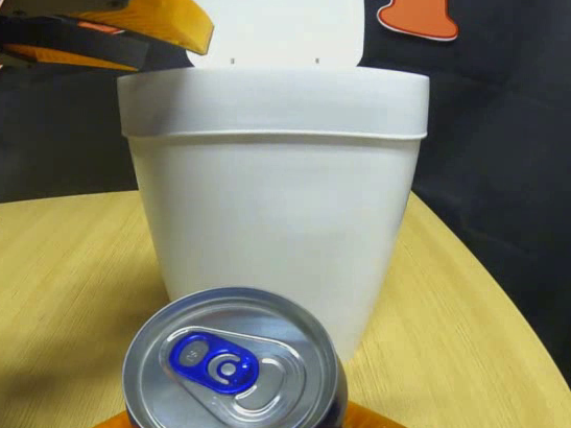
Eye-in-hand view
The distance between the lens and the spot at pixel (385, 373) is 23.9 cm.
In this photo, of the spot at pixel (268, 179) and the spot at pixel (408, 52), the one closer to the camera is the spot at pixel (268, 179).
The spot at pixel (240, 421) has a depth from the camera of 7.4 cm.
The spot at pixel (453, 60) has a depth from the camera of 43.5 cm.
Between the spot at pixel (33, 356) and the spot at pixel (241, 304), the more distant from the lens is the spot at pixel (33, 356).
